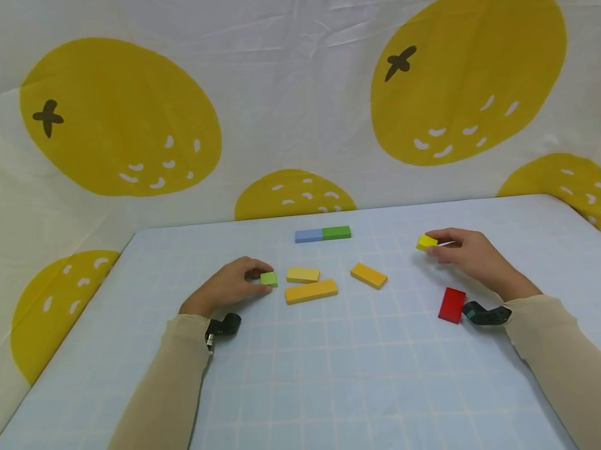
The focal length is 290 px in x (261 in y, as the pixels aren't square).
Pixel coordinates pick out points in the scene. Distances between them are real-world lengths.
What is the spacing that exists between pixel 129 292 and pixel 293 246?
0.339m

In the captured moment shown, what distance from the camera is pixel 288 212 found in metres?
0.715

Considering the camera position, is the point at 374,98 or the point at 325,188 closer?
the point at 374,98

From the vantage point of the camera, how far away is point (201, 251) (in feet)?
2.126

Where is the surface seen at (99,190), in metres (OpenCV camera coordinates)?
(-0.444, -0.085, 0.645)

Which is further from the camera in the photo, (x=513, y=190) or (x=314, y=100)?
(x=513, y=190)

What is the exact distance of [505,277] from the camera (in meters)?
0.404

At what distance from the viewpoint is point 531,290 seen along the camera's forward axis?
1.247 ft

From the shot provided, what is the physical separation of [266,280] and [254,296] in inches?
1.74

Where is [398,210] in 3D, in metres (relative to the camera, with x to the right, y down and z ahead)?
(0.237, -0.038, 0.694)

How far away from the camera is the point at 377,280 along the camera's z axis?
0.518 metres

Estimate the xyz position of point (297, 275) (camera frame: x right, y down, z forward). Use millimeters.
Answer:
(-6, 104, 542)

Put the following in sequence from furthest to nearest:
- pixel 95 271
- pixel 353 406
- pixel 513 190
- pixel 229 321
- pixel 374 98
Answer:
pixel 513 190 > pixel 95 271 > pixel 374 98 > pixel 229 321 > pixel 353 406

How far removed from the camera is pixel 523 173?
630 mm

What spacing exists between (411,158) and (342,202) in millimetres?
185

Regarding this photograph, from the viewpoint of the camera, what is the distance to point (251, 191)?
0.674 meters

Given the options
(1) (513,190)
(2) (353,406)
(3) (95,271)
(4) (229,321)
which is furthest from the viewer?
(1) (513,190)

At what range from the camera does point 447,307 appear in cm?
45.5

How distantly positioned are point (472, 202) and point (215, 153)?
23.49 inches

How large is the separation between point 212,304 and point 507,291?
42.3 cm

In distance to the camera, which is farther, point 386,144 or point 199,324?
point 386,144

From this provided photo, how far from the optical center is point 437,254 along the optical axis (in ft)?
1.603

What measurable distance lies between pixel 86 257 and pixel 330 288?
18.60 inches
